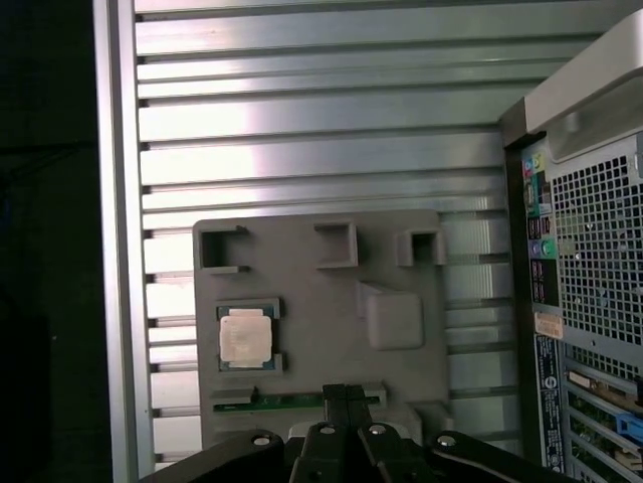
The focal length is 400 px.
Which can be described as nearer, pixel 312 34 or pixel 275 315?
pixel 275 315

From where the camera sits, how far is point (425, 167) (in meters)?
0.361

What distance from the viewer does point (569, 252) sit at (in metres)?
0.287

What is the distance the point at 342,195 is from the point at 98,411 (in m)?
1.178

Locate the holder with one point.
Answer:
(402,262)

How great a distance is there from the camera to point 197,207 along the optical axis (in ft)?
1.180

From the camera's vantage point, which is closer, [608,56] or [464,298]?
[608,56]

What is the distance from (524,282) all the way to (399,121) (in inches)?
7.04

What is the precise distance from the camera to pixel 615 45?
21.4 centimetres

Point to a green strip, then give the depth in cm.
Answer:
(262, 404), 33.2 cm

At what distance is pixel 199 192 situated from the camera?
0.360 m

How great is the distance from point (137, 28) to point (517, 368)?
17.99 inches

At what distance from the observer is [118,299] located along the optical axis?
1.165 feet

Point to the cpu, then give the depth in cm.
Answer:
(243,337), 33.4 cm

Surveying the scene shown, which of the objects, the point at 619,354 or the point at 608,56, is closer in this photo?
the point at 608,56

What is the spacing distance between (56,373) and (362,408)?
52.79 inches

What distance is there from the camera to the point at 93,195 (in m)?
1.190

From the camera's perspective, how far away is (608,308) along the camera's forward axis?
25.1 centimetres

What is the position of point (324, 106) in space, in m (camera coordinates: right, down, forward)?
(0.004, -0.126, 0.362)

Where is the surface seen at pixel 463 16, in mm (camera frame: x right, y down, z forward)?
(133, -211, 364)
